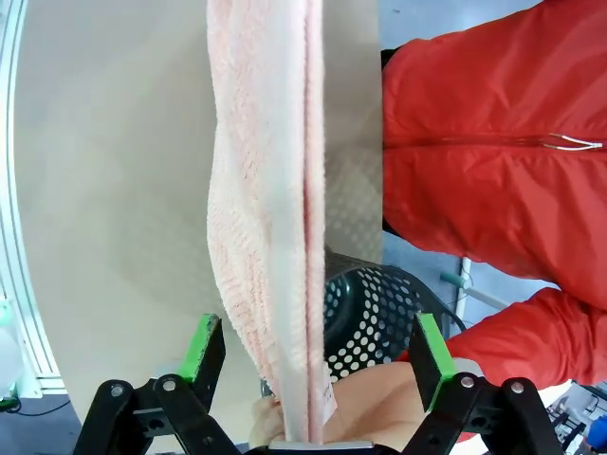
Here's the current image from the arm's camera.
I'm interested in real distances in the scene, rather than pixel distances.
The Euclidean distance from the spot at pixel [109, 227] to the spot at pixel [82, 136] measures 0.141 meters.
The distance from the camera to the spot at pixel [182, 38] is 0.426 meters.
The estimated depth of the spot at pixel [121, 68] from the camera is 0.404 meters.
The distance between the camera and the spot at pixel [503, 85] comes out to 0.350 meters.
